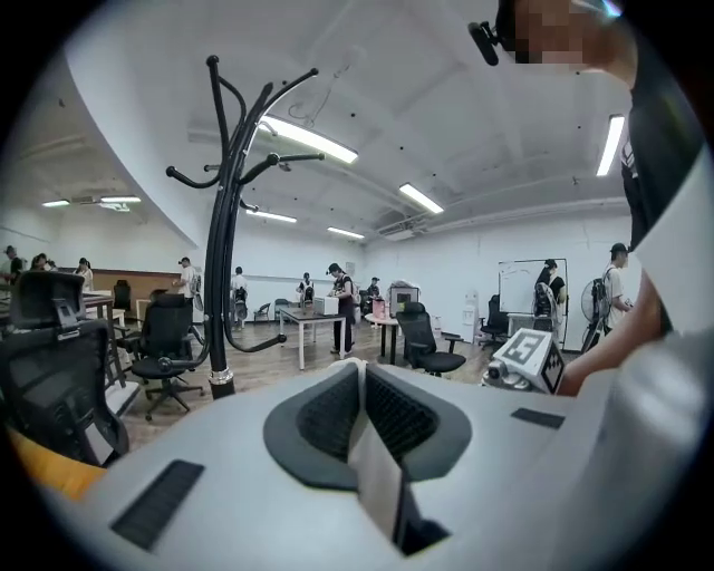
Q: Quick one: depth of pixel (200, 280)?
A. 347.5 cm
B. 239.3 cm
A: A
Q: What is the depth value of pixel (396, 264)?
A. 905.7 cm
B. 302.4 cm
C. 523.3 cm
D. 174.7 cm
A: C
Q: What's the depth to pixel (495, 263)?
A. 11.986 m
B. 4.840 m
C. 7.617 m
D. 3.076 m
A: D
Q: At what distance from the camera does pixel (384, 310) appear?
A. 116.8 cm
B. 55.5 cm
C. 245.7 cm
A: C
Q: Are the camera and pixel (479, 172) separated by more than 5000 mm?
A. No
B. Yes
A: A
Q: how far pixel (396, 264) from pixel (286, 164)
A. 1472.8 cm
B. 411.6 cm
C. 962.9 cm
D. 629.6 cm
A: B
